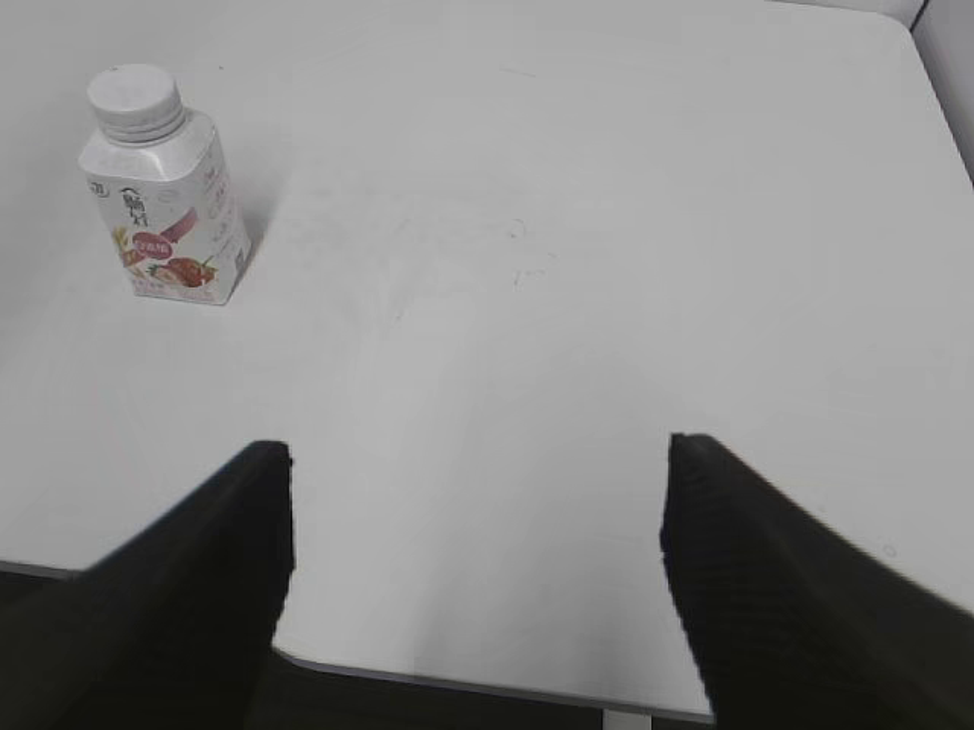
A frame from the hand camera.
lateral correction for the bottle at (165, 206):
left
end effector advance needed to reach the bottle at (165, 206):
27.2 cm
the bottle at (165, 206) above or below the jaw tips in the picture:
above
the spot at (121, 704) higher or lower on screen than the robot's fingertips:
lower
